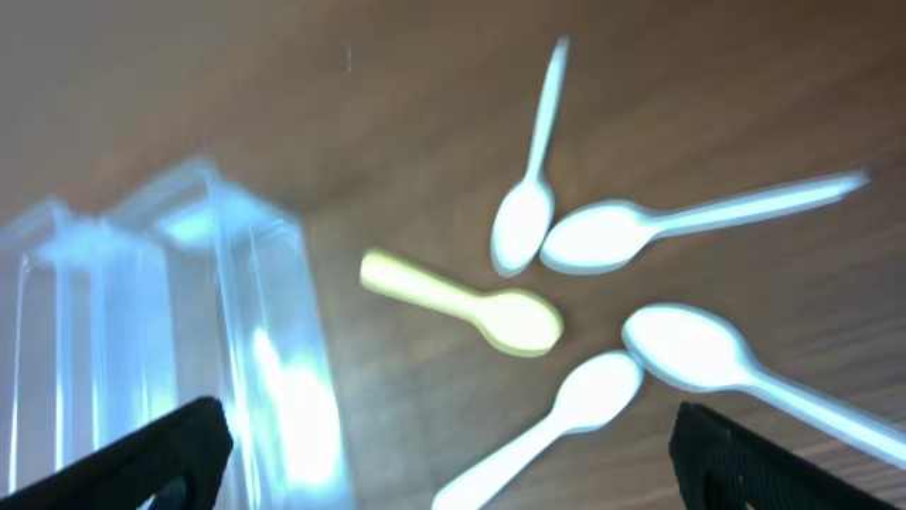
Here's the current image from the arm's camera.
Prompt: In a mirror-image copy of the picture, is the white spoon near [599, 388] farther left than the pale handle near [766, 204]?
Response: no

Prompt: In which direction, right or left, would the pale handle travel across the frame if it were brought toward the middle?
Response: left

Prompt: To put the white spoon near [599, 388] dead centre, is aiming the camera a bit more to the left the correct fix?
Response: no

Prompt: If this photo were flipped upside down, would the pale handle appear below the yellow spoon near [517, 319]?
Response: yes

